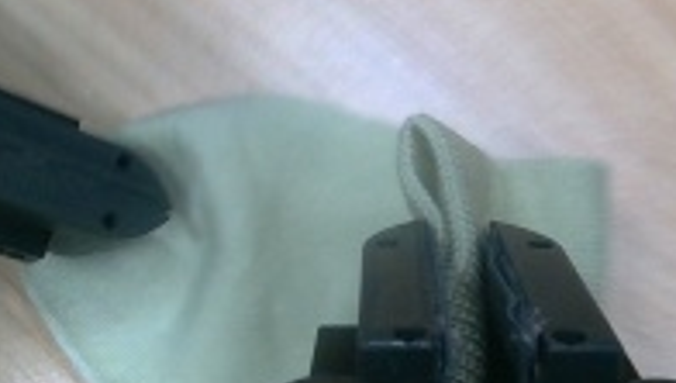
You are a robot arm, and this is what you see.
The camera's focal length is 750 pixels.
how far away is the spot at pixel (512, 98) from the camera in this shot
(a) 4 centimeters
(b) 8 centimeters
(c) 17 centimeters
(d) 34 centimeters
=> (c)
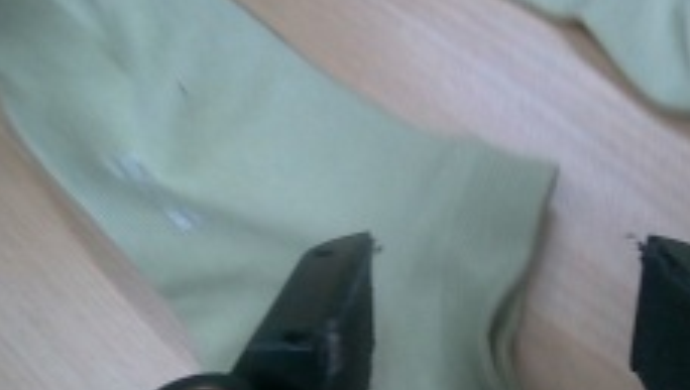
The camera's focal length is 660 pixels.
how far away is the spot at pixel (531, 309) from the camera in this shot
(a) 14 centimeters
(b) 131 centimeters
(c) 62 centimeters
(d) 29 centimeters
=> (a)
